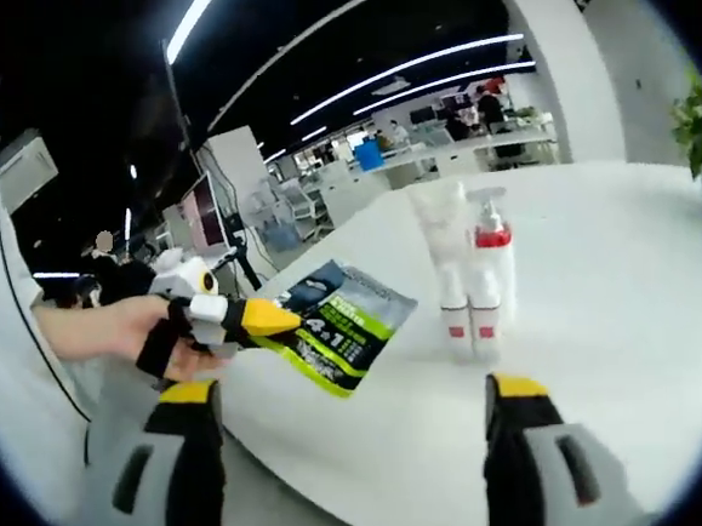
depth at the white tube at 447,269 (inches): 8.3
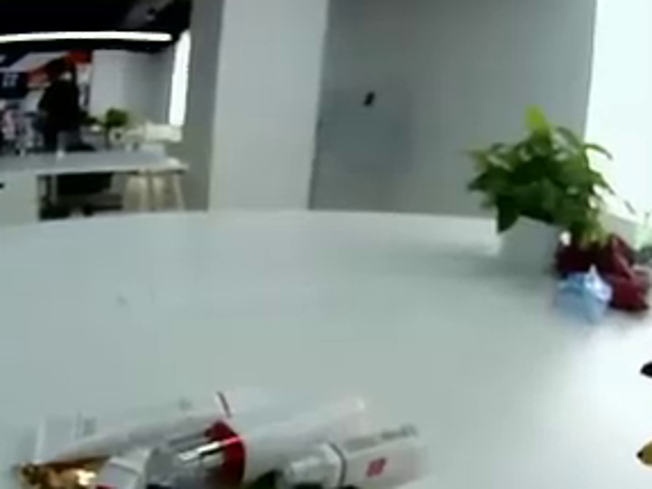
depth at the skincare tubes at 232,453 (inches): 11.4
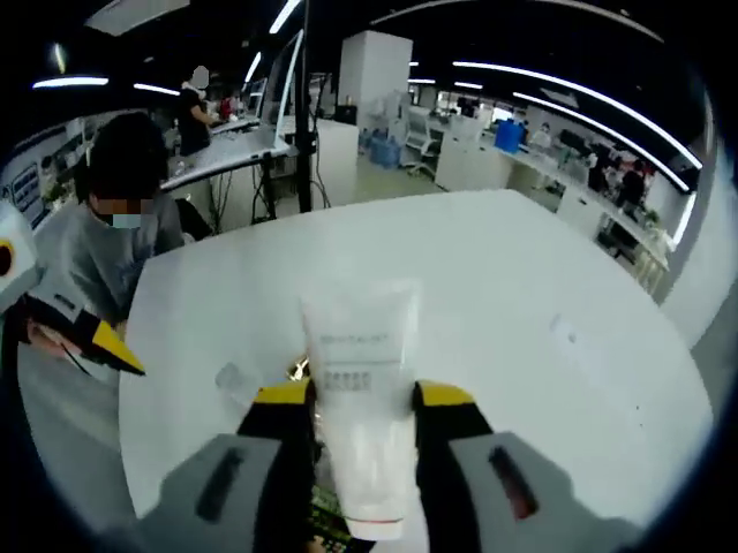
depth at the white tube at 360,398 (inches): 4.1
